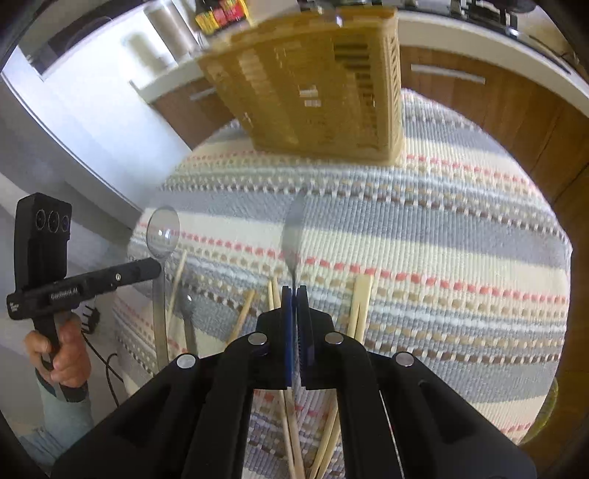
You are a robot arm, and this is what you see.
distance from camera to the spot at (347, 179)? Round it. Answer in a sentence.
I'd estimate 22 cm.
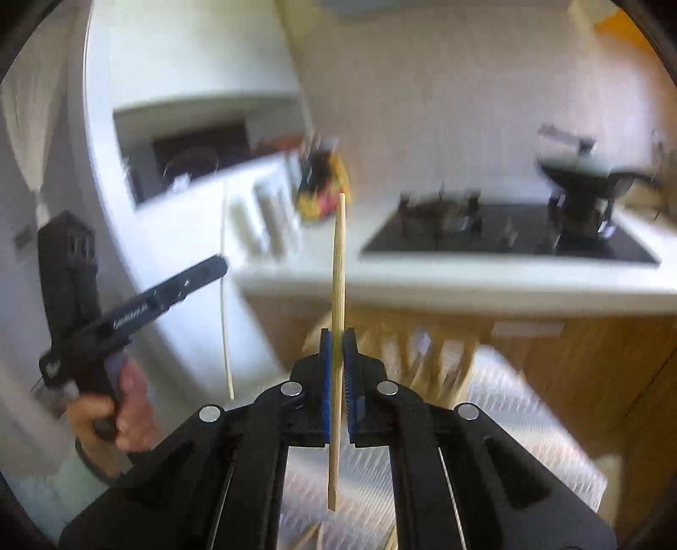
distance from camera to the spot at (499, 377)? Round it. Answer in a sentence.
I'd estimate 31 cm.
